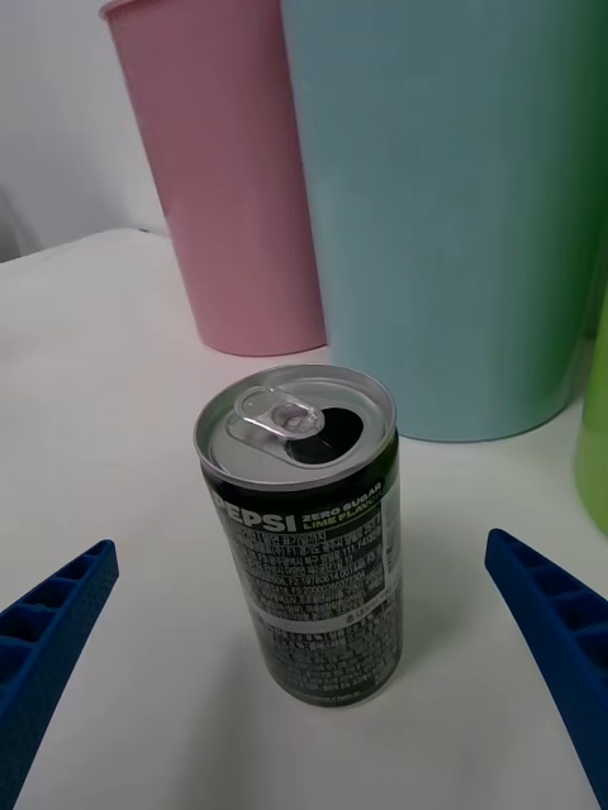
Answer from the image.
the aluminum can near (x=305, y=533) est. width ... 4.7 cm
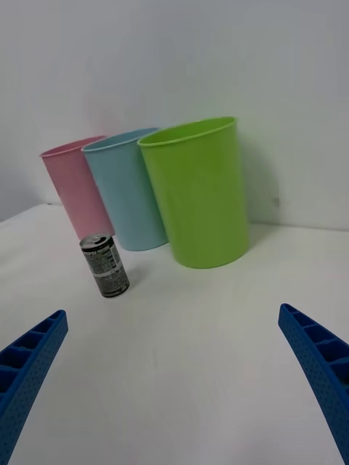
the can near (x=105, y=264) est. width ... 5.0 cm
